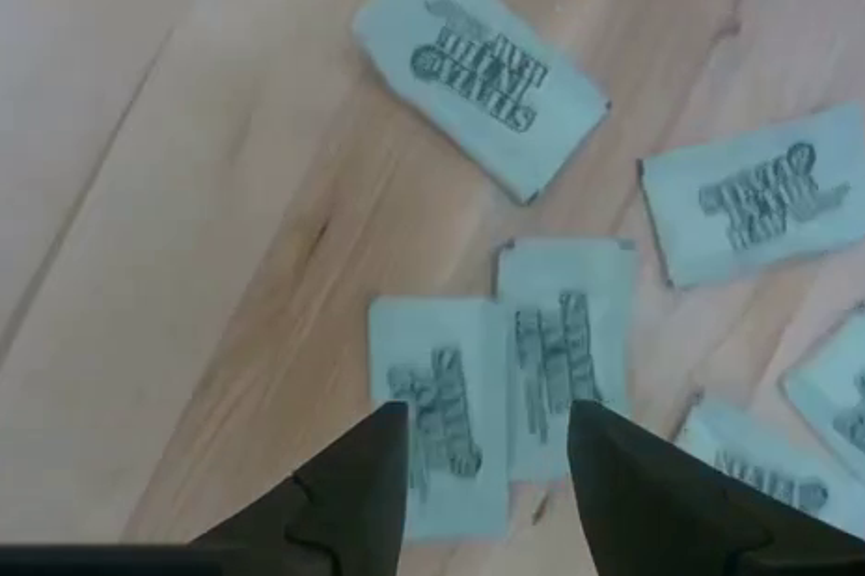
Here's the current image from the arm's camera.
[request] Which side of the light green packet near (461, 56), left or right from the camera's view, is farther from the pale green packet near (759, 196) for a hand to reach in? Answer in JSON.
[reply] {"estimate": "left"}
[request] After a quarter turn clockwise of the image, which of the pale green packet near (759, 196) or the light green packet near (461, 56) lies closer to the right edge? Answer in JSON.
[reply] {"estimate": "the light green packet"}
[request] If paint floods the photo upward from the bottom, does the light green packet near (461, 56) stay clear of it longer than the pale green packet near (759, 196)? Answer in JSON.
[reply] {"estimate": "yes"}
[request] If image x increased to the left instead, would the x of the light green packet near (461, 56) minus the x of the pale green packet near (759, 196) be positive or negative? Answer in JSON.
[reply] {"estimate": "positive"}
